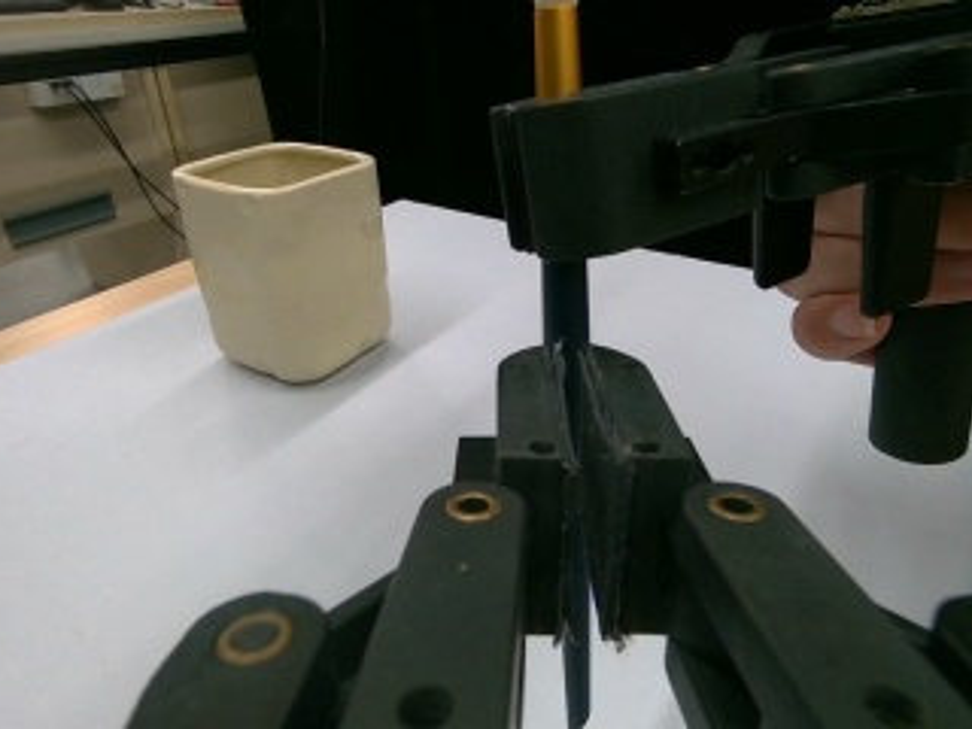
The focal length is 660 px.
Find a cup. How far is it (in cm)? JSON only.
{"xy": [280, 201], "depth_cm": 29.6}
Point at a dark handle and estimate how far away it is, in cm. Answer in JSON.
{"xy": [934, 344], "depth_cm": 16.5}
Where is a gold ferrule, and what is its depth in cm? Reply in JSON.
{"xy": [557, 77], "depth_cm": 11.6}
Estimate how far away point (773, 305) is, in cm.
43.0
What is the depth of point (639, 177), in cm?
10.0
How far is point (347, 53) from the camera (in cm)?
126.3
